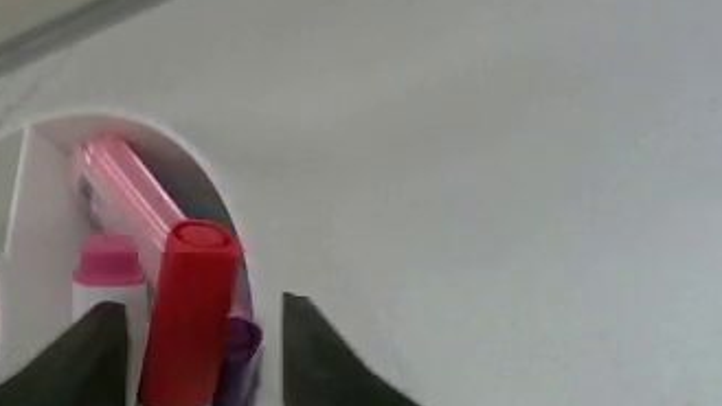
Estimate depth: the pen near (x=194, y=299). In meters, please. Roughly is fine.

0.14 meters

